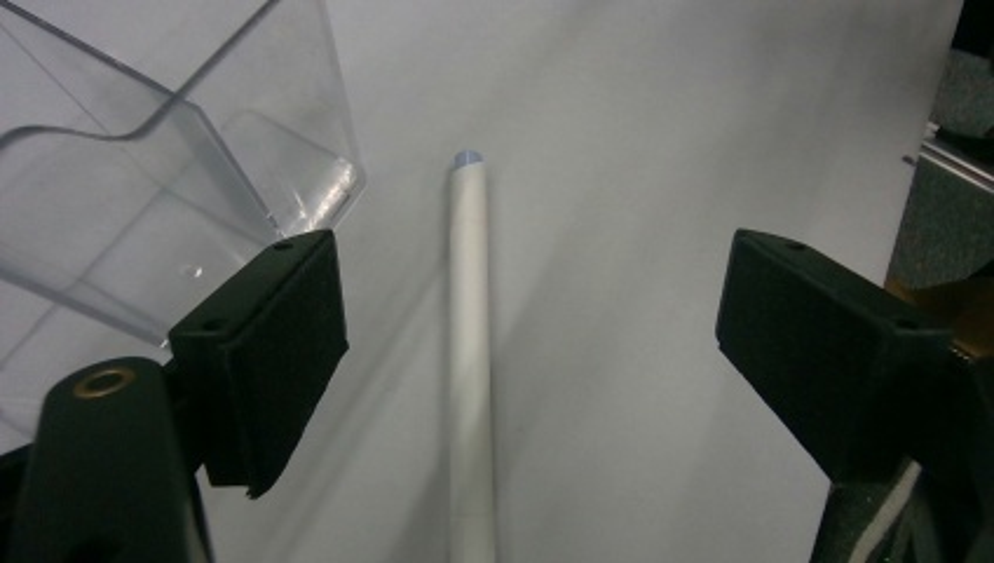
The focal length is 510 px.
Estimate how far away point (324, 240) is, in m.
0.10
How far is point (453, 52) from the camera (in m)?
0.21
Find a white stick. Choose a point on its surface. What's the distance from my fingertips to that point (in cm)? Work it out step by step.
Where the fingertips would meet: pixel (542, 290), depth ≈ 11.2 cm
White stick: pixel (470, 353), depth ≈ 15.9 cm
Ahead = object depth − fingertip depth = 15.9 − 11.2 = 4.7 cm
Right of the fingertips ≈ -1.8 cm
Down from the fingertips ≈ 2.0 cm
Distance = √(ahead² + right² + down²) = √(4.7² + (-1.8)² + 2.0²) = 5.4 cm
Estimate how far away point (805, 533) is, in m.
0.16
